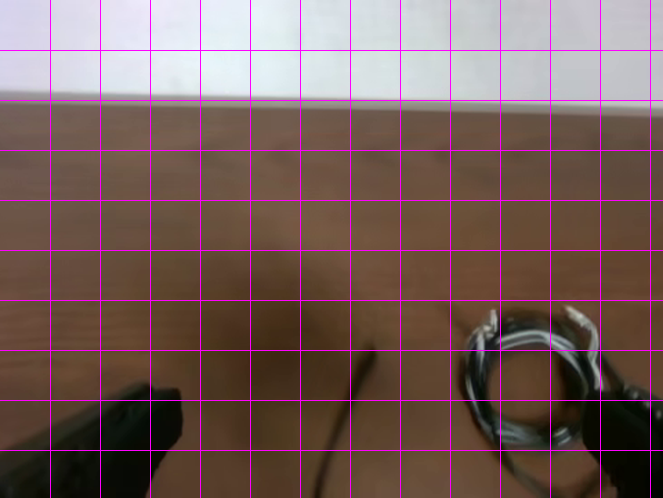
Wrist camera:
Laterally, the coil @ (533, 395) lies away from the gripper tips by 132 mm right.
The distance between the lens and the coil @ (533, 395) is 397 mm.
